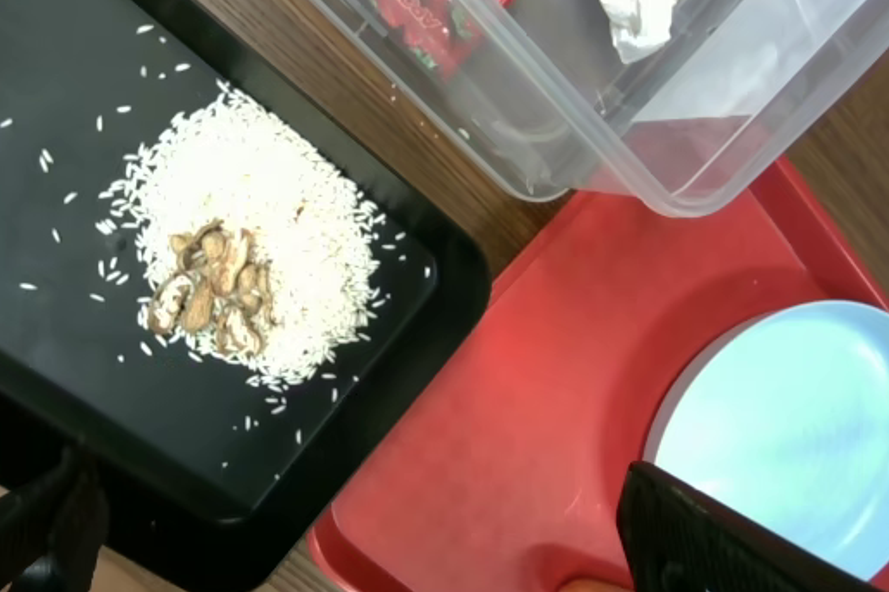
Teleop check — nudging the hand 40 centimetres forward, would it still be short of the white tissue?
Nope.
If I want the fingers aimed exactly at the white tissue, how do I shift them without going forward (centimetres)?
Right: 11.5 centimetres / up: 6.9 centimetres.
